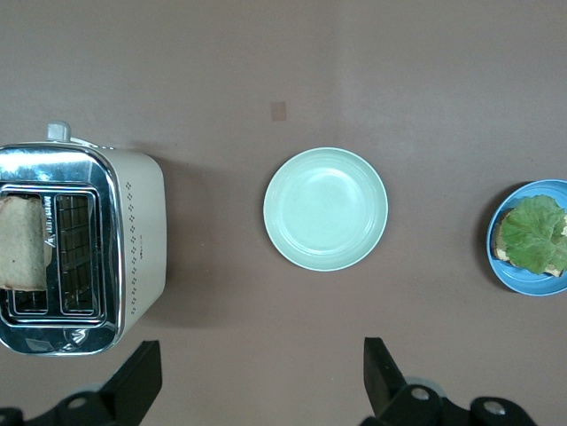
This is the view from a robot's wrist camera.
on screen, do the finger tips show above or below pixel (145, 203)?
below
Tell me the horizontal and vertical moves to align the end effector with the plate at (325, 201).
right by 74 millimeters; up by 51 millimeters
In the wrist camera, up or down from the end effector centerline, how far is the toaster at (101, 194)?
up by 68 millimeters
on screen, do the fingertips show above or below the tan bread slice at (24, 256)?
below
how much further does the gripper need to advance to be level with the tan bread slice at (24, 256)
215 millimeters
